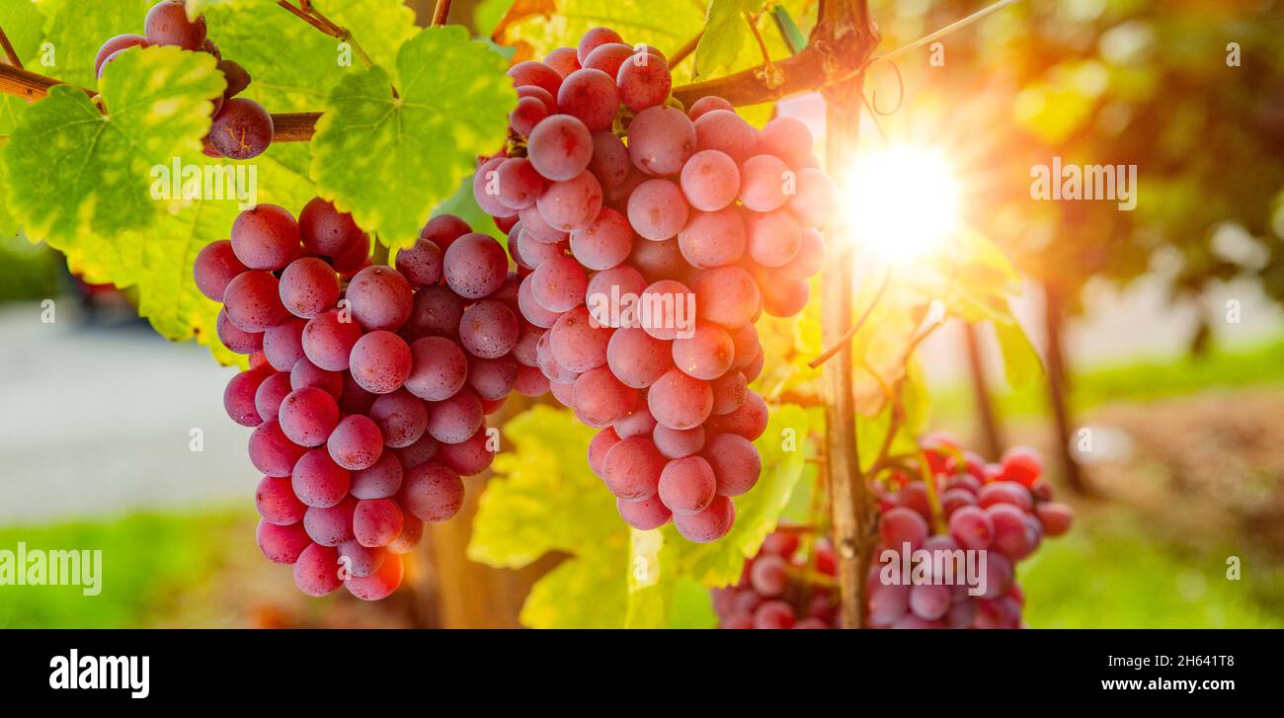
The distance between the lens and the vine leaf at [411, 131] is 38 cm.
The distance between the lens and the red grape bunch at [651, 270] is 40 cm.
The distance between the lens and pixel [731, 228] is 39 cm.
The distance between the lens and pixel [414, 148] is 37 cm.
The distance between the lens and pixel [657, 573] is 50 cm.
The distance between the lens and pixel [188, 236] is 47 cm.
